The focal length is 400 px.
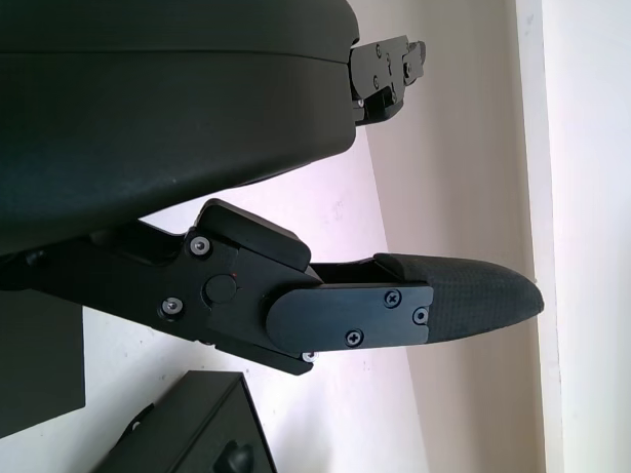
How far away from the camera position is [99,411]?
172mm

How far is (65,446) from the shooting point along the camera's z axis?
0.522 feet

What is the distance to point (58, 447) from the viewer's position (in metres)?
0.157

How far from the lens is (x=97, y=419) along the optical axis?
0.562 feet

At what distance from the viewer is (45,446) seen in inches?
6.03

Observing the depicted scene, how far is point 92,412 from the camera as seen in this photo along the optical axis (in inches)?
6.65

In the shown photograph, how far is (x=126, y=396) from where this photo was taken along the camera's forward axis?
0.606ft
